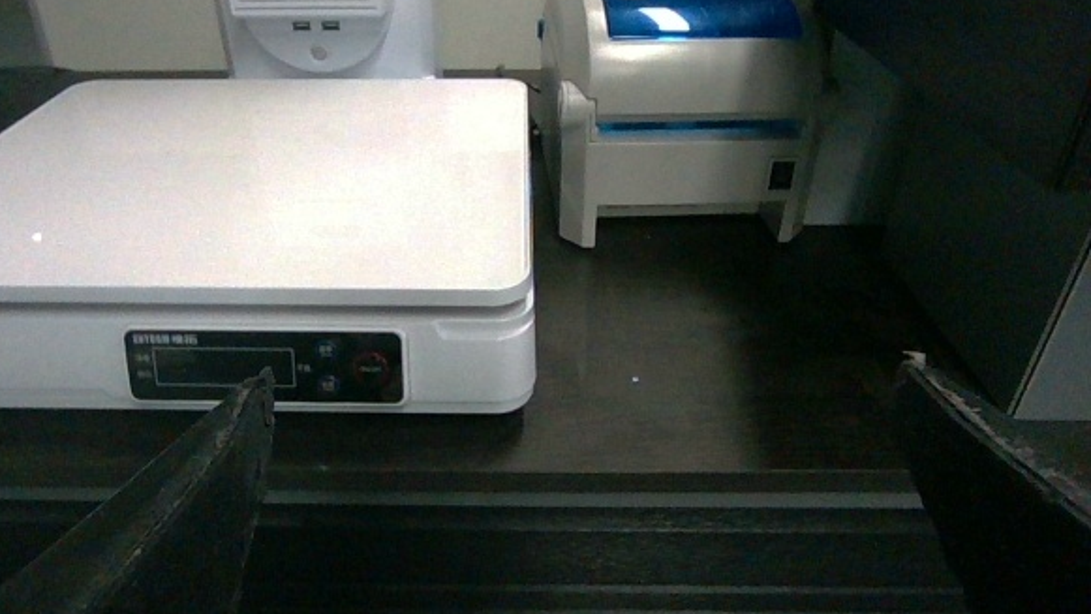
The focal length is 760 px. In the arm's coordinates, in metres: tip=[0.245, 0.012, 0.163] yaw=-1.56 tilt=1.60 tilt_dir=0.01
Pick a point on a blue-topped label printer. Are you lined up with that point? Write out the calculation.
Blue-topped label printer: pixel (680, 68)
Spot straight below the gripper: below the picture
Offset right in the picture ≈ 0.096 m
Offset up in the picture ≈ 0.393 m
Picture right, in the arm's axes = (cos(yaw), sin(yaw)) = (cos(-1.56), sin(-1.56)) = (0.011, -1.000)
Picture up, in the arm's axes = (-sin(yaw), cos(yaw)) = (1.000, 0.011)
Move = offset right × picture right + offset up × picture up = 0.096 × (0.011, -1.000) + 0.393 × (1.000, 0.011) = (0.394, -0.092) m
New position = tip + move = (0.245, 0.012) + (0.394, -0.092) = (0.639, -0.080) m
Distance to move = √(0.394² + (-0.092)²) = 0.405 m
Lined up (within 0.02 m)? 0.405 ≥ 0.02, so no
